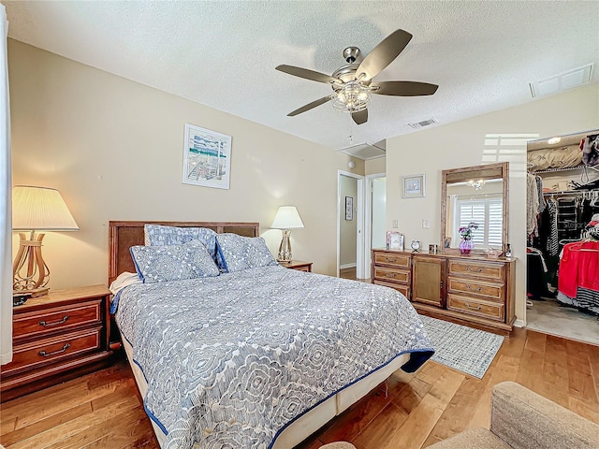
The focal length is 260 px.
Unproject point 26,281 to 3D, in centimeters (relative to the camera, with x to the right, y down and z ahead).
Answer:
(-204, 42, 196)

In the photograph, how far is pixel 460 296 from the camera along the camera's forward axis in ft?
10.4

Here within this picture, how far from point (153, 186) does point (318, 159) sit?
2.75 meters

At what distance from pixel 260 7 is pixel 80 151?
200 centimetres

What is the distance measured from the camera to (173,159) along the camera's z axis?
9.69 ft

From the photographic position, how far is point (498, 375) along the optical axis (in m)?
2.06

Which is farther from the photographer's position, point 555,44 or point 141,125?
point 141,125

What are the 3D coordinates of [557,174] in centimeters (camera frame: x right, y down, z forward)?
(401, -78, 408)

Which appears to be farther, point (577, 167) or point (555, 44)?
point (577, 167)

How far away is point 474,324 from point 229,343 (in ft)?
10.3

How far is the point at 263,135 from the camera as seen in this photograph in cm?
382

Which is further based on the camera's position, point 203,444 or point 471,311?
point 471,311

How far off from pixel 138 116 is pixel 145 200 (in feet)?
2.85

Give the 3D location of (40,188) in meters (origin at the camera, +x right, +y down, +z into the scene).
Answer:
(-1.94, -0.27, 1.97)

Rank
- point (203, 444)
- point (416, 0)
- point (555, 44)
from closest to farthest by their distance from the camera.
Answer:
1. point (203, 444)
2. point (416, 0)
3. point (555, 44)

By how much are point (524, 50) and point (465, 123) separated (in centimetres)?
147

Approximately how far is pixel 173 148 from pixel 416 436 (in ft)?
10.7

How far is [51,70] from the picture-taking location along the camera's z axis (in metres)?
2.23

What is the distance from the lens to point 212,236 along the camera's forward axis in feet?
9.30

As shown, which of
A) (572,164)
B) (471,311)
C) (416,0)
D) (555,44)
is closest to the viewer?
(416,0)

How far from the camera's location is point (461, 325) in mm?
3039

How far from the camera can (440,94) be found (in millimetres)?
2879

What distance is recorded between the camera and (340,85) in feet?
6.81
